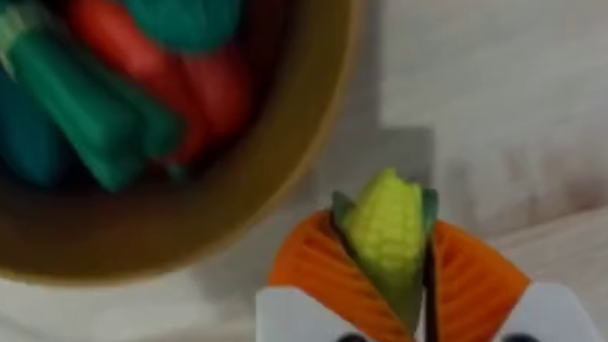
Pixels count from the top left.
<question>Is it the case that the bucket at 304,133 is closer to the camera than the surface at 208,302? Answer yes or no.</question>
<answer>yes</answer>
